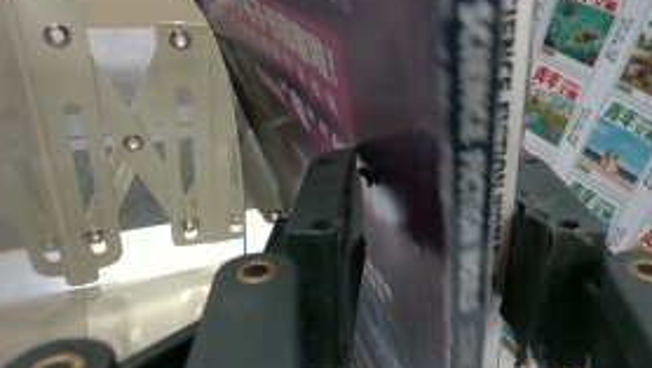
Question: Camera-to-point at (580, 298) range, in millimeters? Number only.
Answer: 75

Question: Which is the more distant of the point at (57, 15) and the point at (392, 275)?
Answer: point at (57, 15)

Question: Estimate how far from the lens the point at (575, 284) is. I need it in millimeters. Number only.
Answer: 74

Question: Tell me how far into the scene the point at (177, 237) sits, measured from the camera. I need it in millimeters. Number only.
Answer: 304

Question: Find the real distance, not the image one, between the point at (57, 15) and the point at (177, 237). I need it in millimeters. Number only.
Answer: 135

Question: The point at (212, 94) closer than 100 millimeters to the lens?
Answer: no

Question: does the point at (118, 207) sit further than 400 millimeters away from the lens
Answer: no

